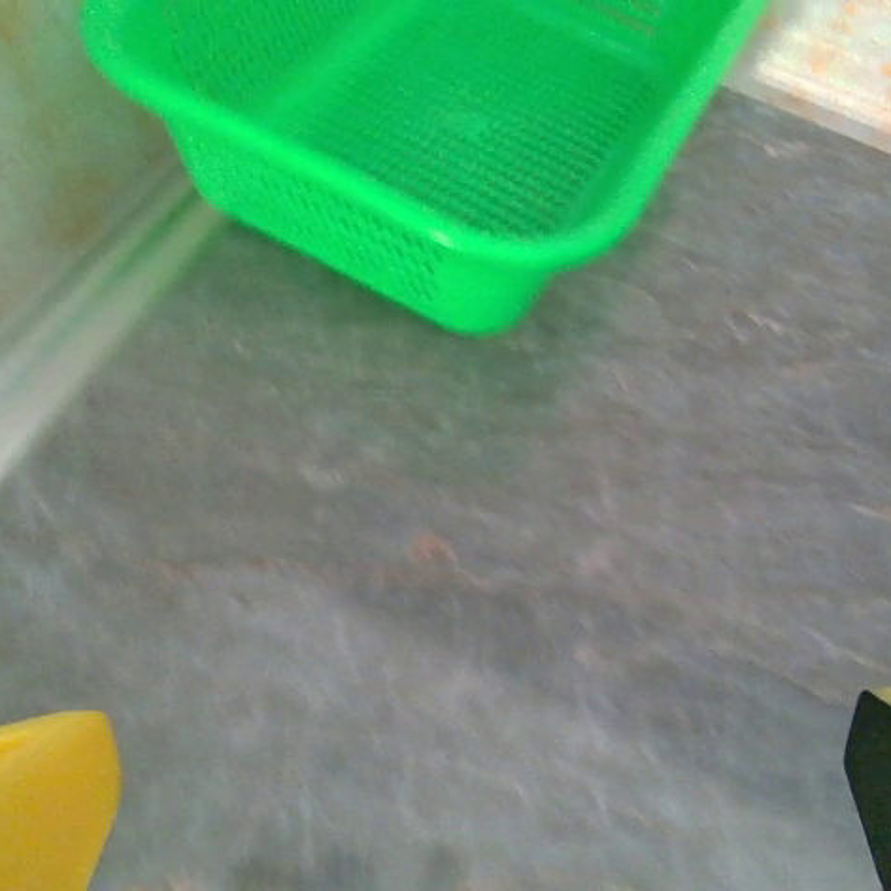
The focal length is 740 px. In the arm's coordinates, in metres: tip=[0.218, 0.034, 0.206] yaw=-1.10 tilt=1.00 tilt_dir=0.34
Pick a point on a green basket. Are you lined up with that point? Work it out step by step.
Green basket: at (448, 150)
Going straight down, the gripper lands at: (377, 835)
Offset right in the image ≈ 0.020 m
Offset up in the image ≈ 0.366 m
Image right, in the arm's axes = (cos(yaw), sin(yaw)) = (cos(-1.10), sin(-1.10)) = (0.454, -0.891)
Image up, in the arm's axes = (-sin(yaw), cos(yaw)) = (0.891, 0.454)
Move = offset right × image right + offset up × image up = 0.020 × (0.454, -0.891) + 0.366 × (0.891, 0.454) = (0.335, 0.148) m
New position = tip + move = (0.218, 0.034) + (0.335, 0.148) = (0.553, 0.182) m
Length of the move = √(0.335² + 0.148²) = 0.366 m
Lined up (within 0.02 m)? 0.366 ≥ 0.02, so no
